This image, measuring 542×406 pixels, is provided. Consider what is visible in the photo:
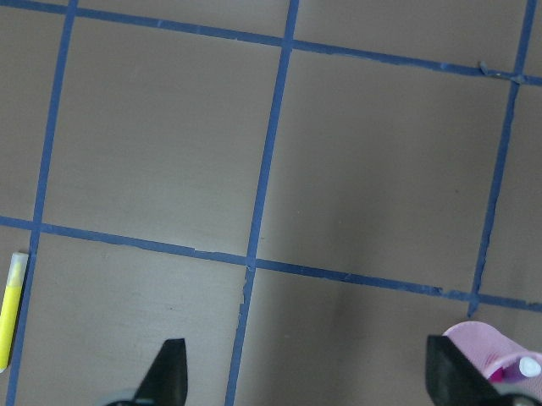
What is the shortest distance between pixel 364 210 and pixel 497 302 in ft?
0.545

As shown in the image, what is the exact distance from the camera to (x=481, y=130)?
398 mm

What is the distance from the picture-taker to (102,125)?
1.392ft

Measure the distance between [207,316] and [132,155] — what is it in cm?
19.2

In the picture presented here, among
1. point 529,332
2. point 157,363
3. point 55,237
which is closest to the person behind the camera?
point 157,363

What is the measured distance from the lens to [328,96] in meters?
0.407

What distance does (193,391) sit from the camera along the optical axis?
17.04 inches

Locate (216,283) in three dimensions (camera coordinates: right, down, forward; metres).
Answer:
(-0.067, 0.088, 0.426)

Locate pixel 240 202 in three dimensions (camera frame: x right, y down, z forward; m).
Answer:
(-0.040, 0.000, 0.419)

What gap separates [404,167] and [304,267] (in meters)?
0.147

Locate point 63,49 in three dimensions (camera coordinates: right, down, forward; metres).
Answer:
(-0.231, -0.164, 0.423)

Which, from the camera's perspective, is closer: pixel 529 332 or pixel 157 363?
pixel 157 363

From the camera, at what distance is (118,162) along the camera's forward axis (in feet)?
1.396

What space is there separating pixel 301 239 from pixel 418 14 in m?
0.257

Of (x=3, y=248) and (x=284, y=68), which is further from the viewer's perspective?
(x=3, y=248)

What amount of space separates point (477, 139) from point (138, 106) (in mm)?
352

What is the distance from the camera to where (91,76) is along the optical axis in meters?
0.423

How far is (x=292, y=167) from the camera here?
41.4 centimetres

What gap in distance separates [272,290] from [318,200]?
0.353 ft

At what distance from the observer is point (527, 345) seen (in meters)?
0.406

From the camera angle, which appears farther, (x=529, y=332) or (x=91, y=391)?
(x=91, y=391)

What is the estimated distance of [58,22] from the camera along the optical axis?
0.423 metres

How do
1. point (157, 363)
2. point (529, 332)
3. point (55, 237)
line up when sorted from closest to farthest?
point (157, 363) → point (529, 332) → point (55, 237)
